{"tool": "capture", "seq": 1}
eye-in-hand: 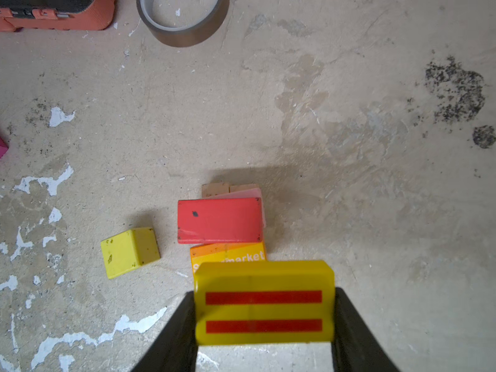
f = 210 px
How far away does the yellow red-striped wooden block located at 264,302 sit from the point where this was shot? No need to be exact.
85 mm

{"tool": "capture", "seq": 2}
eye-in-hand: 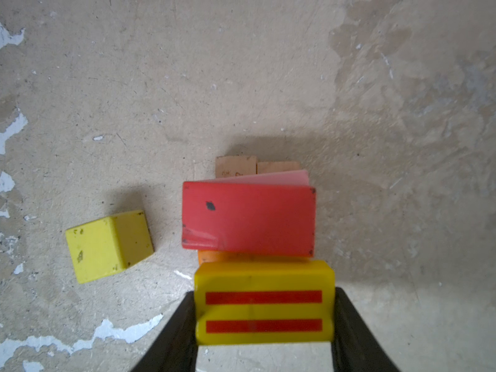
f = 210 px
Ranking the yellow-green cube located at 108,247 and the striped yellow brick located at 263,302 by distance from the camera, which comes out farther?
the yellow-green cube

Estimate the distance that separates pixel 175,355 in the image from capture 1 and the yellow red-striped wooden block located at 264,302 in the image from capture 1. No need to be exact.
36 mm

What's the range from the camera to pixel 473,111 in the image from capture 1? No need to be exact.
168 mm

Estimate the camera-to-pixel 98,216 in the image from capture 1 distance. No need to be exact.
214 mm

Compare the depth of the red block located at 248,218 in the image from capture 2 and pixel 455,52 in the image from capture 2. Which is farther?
pixel 455,52 in the image from capture 2

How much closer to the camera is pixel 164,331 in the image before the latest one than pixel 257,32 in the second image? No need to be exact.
59 mm

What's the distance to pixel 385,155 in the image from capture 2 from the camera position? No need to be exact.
126 mm

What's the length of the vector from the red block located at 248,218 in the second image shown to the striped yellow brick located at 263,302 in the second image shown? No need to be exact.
33 mm

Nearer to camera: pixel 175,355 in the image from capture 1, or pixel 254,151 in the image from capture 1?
pixel 175,355 in the image from capture 1

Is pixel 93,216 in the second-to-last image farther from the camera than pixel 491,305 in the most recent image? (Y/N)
Y

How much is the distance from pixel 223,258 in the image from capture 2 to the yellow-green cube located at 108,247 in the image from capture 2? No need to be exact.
65 mm

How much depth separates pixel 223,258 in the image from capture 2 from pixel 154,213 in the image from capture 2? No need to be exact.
42 mm

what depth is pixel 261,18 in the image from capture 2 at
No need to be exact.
134 mm

